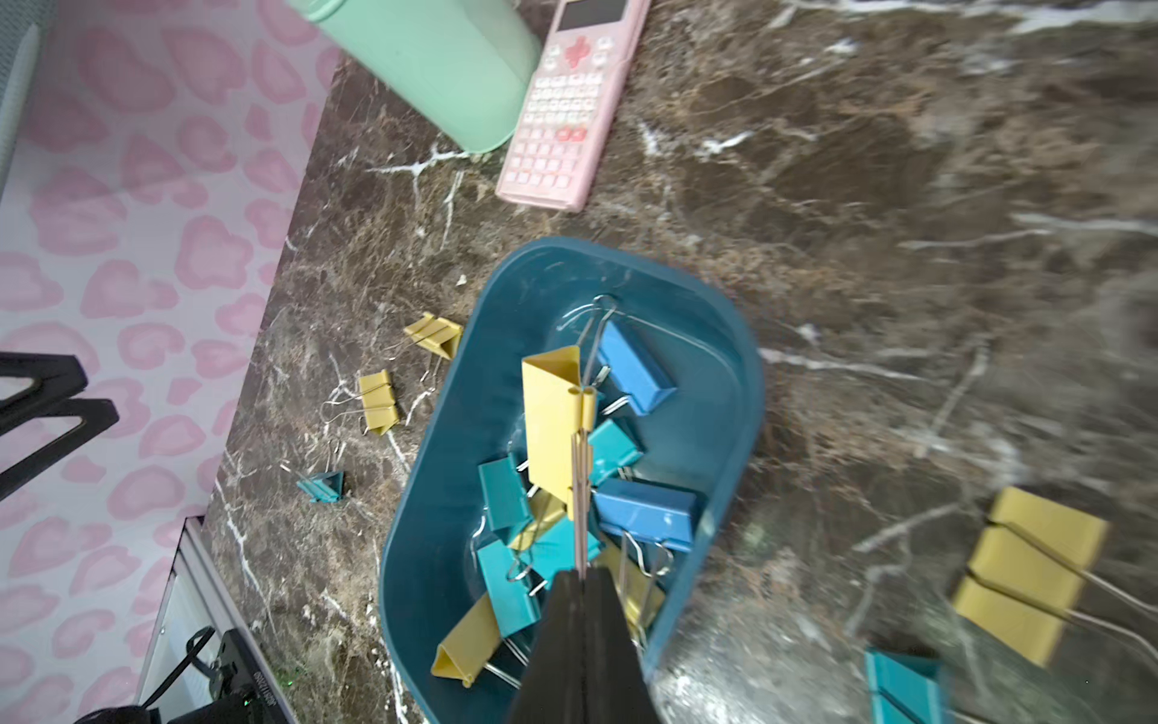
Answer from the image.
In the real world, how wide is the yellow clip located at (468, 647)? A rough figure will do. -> Roughly 3 cm.
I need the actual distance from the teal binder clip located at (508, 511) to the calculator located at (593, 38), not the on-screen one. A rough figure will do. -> The distance is about 31 cm.
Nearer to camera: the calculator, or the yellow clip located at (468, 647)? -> The yellow clip is in front.
